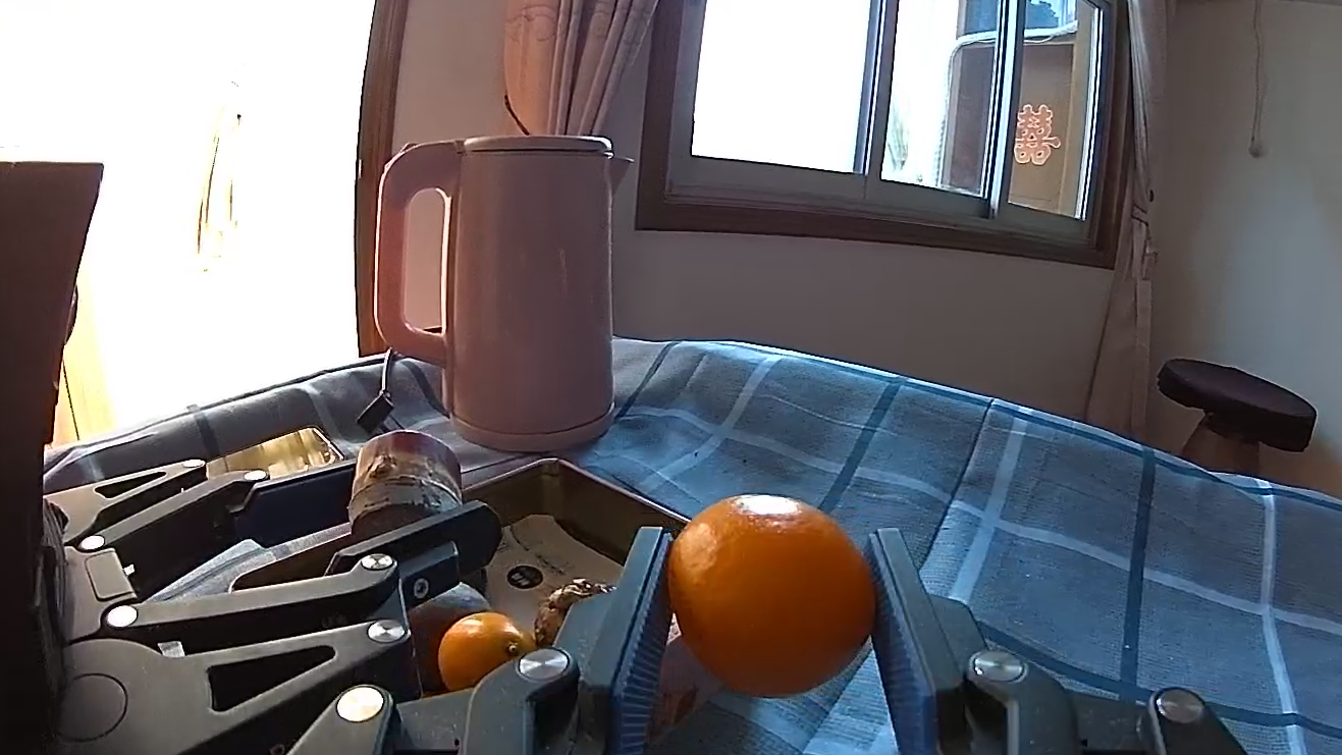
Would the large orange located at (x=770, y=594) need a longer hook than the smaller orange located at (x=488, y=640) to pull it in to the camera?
no
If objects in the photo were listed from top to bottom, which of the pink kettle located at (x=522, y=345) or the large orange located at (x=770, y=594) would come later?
the large orange
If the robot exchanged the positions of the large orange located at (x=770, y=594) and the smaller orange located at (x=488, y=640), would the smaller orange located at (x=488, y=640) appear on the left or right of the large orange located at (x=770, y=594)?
right
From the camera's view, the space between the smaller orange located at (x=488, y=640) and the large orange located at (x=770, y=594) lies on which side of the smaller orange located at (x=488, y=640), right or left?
right
